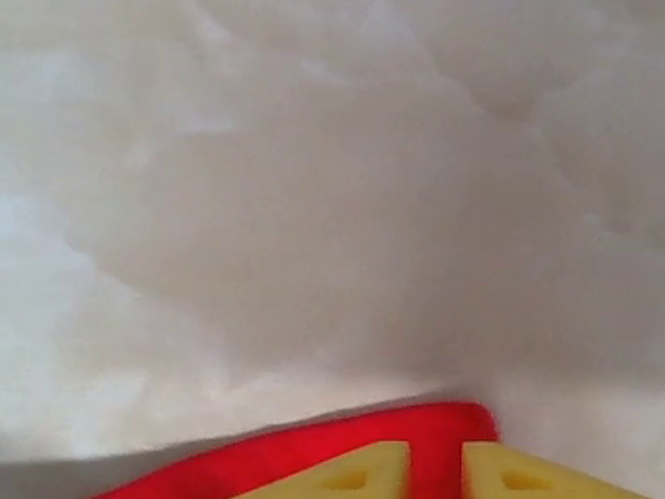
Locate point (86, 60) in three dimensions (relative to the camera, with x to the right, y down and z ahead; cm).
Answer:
(-3.7, -2.9, 11.5)

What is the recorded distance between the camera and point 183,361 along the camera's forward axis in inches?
4.76

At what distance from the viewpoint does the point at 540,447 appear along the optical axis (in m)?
0.115

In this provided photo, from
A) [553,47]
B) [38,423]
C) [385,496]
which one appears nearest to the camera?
[385,496]

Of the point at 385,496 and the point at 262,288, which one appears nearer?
the point at 385,496

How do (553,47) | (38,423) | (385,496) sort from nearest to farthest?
(385,496) < (553,47) < (38,423)

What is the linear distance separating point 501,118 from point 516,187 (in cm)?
1.1

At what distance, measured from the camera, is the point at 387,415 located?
0.383 ft

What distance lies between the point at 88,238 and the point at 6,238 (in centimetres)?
1.3

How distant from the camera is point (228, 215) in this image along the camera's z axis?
0.381 feet

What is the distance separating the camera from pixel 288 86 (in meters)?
0.112

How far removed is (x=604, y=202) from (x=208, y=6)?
67 millimetres

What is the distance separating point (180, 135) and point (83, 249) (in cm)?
2.4

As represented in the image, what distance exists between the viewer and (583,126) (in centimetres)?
10.6

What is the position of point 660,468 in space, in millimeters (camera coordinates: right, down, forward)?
(52, 35, 113)

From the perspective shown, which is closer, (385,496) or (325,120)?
(385,496)

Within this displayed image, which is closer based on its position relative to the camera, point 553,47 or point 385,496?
point 385,496

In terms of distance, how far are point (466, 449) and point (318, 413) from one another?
0.126 feet

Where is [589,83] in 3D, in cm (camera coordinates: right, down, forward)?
(3.8, -2.5, 10.5)

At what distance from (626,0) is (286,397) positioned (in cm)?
8.0

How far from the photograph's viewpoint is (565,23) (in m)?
0.104

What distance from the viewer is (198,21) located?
0.112m

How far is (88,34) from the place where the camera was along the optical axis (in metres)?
0.115
